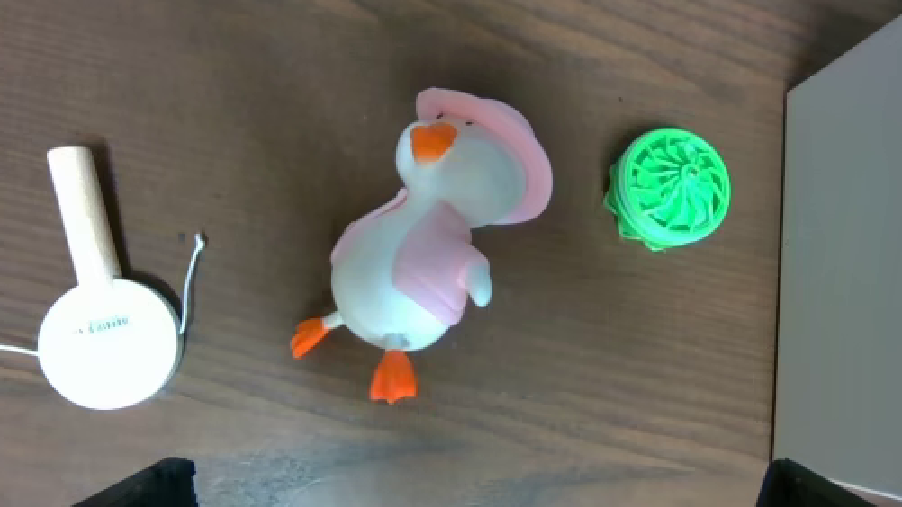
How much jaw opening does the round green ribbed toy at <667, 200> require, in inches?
2.1 in
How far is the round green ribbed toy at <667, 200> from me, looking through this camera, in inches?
9.9 in
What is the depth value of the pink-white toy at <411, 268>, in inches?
8.1 in
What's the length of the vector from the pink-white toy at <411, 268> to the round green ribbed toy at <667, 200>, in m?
0.119 m
